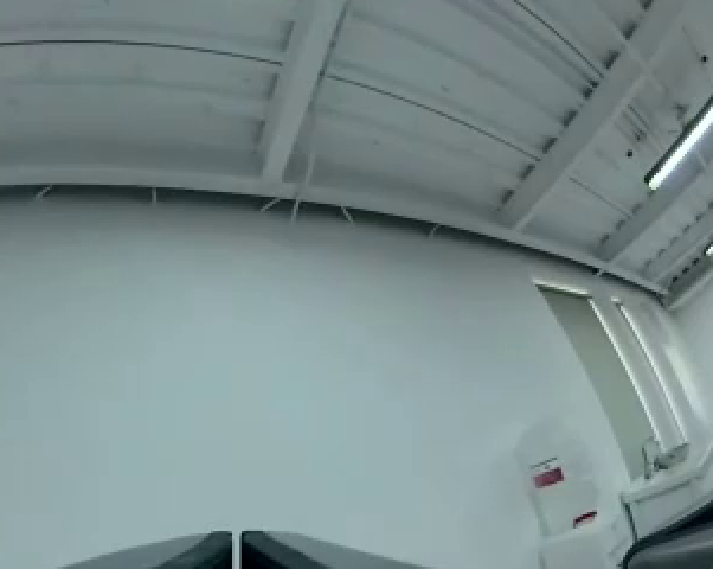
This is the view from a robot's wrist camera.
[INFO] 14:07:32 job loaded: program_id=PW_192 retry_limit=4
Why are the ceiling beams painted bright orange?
They aren't orange; the ceiling beams are white.

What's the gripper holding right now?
Nothing visible.

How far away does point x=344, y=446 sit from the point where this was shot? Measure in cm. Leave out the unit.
115.3

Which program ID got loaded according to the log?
The loaded program ID is PW_192.

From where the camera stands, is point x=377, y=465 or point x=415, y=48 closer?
point x=377, y=465

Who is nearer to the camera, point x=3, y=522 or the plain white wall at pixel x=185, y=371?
point x=3, y=522

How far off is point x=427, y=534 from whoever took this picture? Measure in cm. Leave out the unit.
108.2

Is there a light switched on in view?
Yes, at the right.

